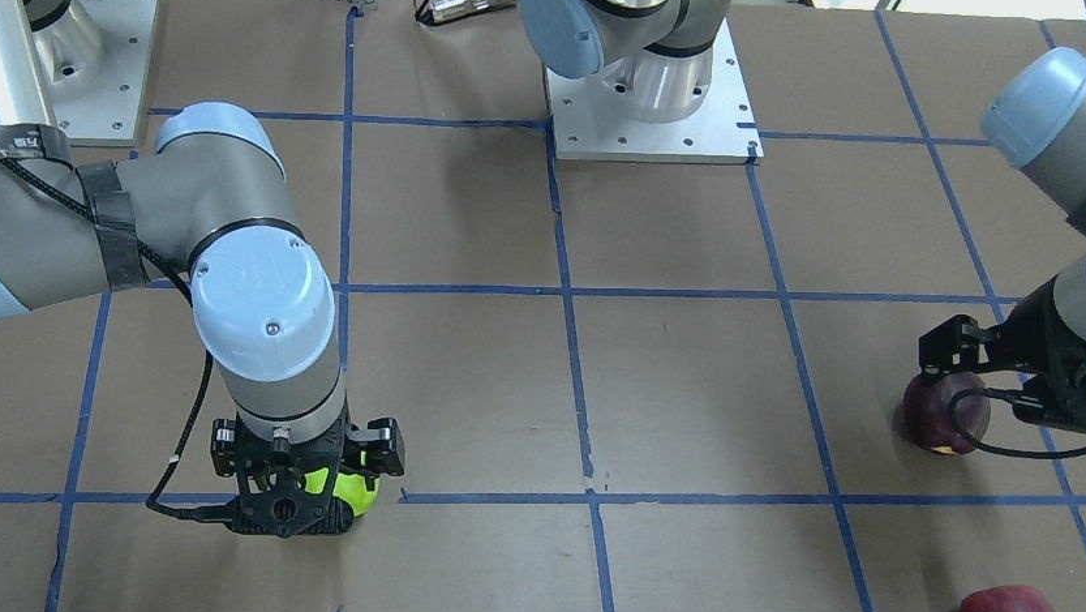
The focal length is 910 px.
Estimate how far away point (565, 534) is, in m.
0.84
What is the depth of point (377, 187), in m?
1.04
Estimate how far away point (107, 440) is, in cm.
87.2
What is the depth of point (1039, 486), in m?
0.90
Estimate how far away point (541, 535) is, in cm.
84.5
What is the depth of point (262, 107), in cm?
109.3
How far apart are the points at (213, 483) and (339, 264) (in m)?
0.28
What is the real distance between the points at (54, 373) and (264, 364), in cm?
48.4
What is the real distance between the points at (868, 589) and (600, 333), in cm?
34.7
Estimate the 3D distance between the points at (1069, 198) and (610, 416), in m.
0.42
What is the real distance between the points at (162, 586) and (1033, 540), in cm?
81.7
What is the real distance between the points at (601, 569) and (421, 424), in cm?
21.8
